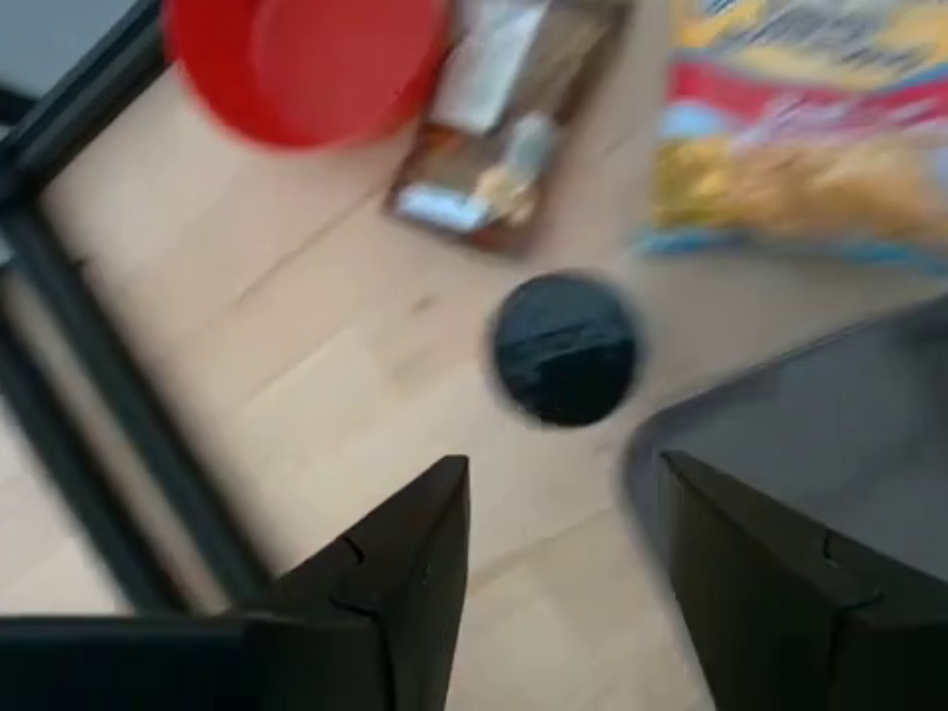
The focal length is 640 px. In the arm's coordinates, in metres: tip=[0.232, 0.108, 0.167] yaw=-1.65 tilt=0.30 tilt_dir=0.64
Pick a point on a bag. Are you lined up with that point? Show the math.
Bag: pixel (850, 119)
Spot straight below the gripper: (585, 406)
Offset right in the image ~ 0.077 m
Offset up in the image ~ 0.082 m
Image right, in the arm's axes = (cos(yaw), sin(yaw)) = (cos(-1.65), sin(-1.65)) = (-0.079, -0.997)
Image up, in the arm's axes = (-sin(yaw), cos(yaw)) = (0.997, -0.079)
Move = offset right * image right + offset up * image up = 0.077 * (-0.079, -0.997) + 0.082 * (0.997, -0.079) = (0.076, -0.083) m
Goal = tip + move = (0.232, 0.108) + (0.076, -0.083) = (0.308, 0.025) m
Distance to move = sqrt(0.076**2 + (-0.083)**2) = 0.113 m
Lined up (within 0.02 m)? 0.113 >= 0.02, so no
